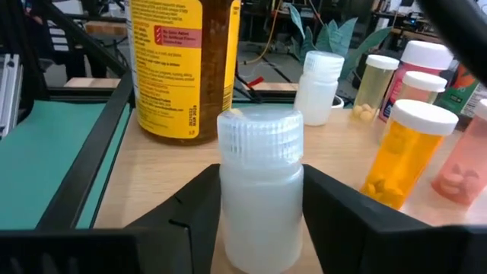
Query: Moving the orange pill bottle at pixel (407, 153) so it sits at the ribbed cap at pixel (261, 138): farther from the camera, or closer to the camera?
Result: closer
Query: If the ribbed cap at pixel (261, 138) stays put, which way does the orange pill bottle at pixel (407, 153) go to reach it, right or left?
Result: left
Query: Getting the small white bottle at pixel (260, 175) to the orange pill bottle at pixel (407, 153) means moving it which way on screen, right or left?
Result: right
